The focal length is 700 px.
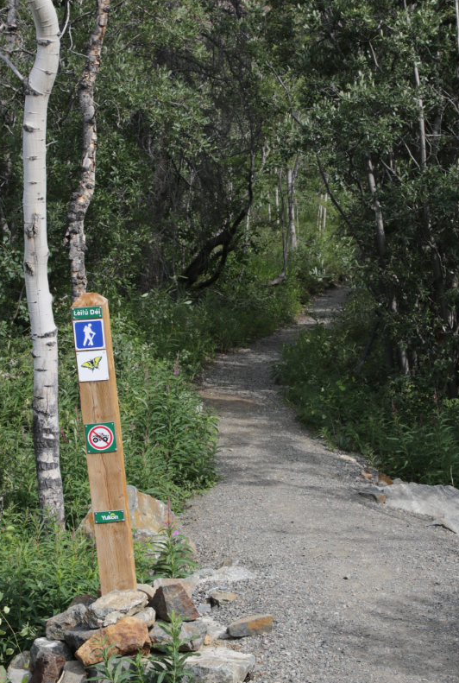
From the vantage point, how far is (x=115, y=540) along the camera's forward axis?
447 cm

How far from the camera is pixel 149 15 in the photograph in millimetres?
9696

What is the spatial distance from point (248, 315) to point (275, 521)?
980 centimetres

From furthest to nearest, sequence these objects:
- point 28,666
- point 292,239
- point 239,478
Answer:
point 292,239
point 239,478
point 28,666

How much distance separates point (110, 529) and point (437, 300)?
7.11 metres

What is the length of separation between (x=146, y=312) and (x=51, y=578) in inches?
269

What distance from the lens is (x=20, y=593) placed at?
4.61 meters

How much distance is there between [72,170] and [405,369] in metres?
5.55

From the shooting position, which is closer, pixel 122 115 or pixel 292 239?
pixel 122 115

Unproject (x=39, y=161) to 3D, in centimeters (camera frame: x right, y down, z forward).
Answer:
(-146, -139, 544)

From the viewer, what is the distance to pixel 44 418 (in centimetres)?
565

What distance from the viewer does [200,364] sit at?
483 inches

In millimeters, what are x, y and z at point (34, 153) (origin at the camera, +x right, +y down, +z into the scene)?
(-1496, -1439, 5419)

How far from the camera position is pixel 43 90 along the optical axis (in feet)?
17.5

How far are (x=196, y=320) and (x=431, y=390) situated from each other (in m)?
5.23

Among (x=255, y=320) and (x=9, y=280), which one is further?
(x=255, y=320)

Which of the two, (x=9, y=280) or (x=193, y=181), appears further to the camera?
(x=193, y=181)

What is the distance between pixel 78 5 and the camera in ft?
30.9

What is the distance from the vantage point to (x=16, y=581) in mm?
4665

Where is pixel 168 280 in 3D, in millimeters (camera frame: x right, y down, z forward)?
(-1261, -1268, 14566)

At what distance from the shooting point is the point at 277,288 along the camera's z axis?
61.9ft

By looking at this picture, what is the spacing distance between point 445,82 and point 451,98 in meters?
0.25

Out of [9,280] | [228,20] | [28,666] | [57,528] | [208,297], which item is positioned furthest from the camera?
[208,297]
